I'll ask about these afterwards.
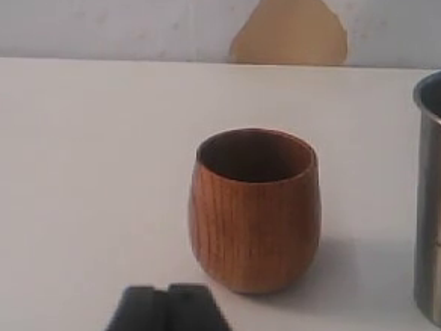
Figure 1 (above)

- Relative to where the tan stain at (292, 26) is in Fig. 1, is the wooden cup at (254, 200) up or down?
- Down.
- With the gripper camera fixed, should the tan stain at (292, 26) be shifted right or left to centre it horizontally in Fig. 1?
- Left.
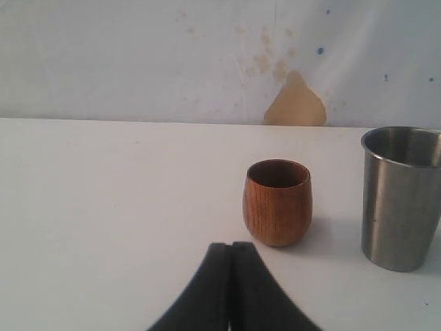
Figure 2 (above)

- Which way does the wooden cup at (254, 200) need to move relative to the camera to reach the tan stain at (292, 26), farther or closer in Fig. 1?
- Farther.
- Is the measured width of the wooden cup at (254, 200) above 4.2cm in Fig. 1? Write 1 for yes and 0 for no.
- 1
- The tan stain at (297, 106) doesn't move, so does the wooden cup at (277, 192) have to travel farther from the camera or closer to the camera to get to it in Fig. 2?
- Farther.
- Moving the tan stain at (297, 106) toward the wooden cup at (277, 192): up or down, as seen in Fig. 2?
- Down.
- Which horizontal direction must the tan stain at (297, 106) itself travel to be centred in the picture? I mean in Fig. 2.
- Left.
